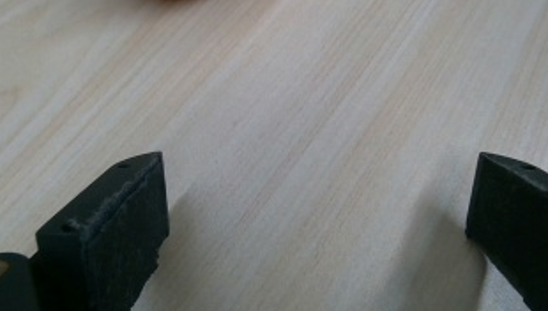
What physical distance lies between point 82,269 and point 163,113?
6.6cm

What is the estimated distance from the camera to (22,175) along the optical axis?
0.366 feet

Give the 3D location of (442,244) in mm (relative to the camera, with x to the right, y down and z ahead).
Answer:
(44, 23, 100)

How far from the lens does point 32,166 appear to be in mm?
113

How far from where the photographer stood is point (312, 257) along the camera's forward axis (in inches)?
3.91

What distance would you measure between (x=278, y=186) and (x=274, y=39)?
53mm

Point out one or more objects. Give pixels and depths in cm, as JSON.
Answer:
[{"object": "pale wooden table", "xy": [368, 98], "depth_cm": 12.0}]

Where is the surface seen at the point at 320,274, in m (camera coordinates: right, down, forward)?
(0.012, 0.030, 0.097)

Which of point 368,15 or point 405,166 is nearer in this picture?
point 405,166

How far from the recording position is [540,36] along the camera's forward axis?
129mm

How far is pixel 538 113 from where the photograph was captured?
11.6cm

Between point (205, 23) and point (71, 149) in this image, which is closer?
point (71, 149)

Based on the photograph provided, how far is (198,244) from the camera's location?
0.10m

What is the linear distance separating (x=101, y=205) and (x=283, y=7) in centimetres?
9.9

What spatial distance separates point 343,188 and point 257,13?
7.1cm

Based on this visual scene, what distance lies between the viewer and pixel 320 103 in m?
0.12

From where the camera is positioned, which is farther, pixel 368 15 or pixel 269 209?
pixel 368 15

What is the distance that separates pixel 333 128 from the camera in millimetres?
115
